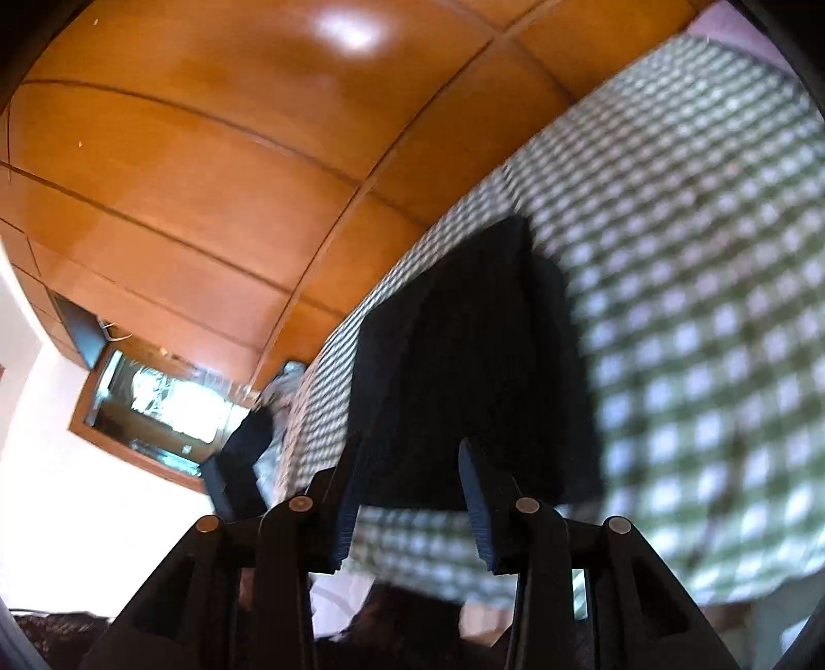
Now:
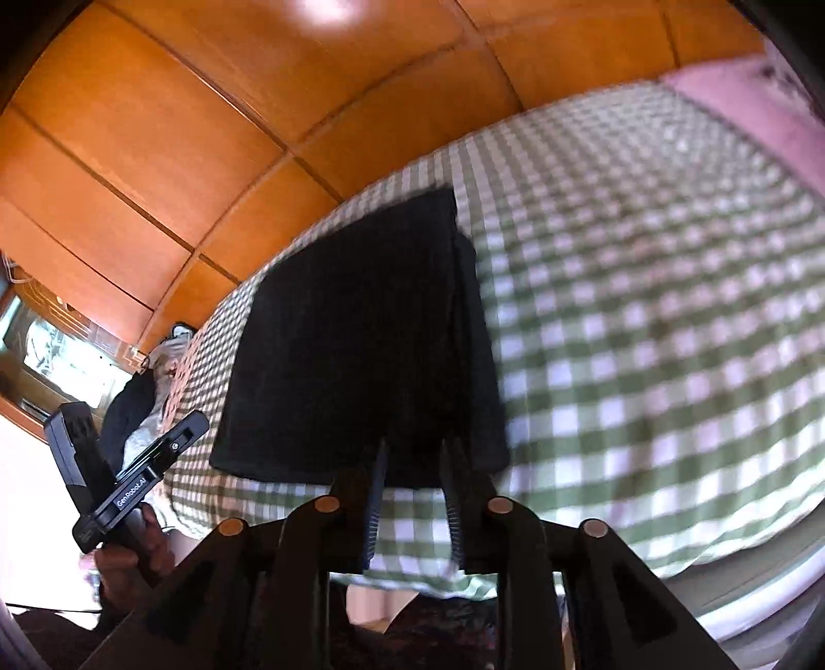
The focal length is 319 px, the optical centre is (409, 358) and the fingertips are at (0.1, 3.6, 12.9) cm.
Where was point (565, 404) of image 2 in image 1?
[662, 426]
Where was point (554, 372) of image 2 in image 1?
[652, 393]
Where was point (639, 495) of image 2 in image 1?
[731, 515]
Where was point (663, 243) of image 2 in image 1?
[742, 228]
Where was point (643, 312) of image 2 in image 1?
[733, 314]
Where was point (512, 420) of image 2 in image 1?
[610, 447]
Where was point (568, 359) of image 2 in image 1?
[665, 378]
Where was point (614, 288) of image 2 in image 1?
[703, 290]
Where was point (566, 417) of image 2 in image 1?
[663, 439]
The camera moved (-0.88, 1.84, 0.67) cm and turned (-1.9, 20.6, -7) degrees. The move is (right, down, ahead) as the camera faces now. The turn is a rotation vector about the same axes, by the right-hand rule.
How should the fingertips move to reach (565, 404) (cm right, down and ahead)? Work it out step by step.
Same point in image 1: (662, 426)
Lens distortion: too large to triangulate
Estimated depth ≈ 15.9 cm
Right of the camera ≈ 8.6 cm
Down from the camera ≈ 2.5 cm
Offset = (right, down, depth) - fingertips = (8.6, 2.5, 15.9) - (0.1, 3.6, 12.9) = (8.5, -1.1, 3.0) cm
Would closing now pinch that exact spot? no
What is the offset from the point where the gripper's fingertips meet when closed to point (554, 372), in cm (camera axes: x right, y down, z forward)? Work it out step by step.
Same point in image 1: (652, 393)
Lens distortion: too large to triangulate
Estimated depth ≈ 17.2 cm
Right of the camera ≈ 8.5 cm
Down from the camera ≈ 0.8 cm
Offset = (right, down, depth) - fingertips = (8.5, 0.8, 17.2) - (0.1, 3.6, 12.9) = (8.4, -2.8, 4.3) cm
Would closing now pinch that exact spot? no
